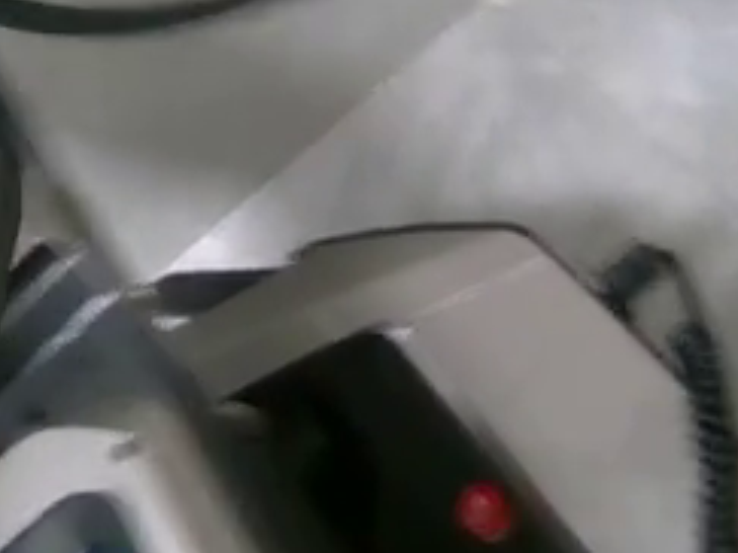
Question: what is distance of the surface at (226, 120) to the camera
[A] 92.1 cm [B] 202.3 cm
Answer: A

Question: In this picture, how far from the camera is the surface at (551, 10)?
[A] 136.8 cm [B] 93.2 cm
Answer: B

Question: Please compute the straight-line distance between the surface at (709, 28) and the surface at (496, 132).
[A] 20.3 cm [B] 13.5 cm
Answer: A

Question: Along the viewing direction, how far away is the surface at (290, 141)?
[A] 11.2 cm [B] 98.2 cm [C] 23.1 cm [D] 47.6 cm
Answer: B

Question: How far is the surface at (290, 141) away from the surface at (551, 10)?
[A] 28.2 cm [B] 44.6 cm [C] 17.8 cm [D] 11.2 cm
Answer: A

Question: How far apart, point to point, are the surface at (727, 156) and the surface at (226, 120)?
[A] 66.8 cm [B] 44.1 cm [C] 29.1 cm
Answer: B

